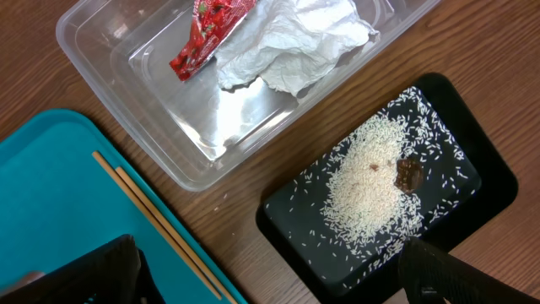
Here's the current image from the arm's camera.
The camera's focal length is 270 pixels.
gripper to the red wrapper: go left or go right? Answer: left
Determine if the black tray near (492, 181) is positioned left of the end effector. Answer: Nope.
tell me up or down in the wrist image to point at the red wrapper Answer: up
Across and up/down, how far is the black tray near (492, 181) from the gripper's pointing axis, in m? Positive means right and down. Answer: 0.284, 0.108
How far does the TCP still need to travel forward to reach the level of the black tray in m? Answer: 0.227
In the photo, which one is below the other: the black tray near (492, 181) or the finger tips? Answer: The finger tips.
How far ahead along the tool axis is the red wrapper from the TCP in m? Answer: 0.247
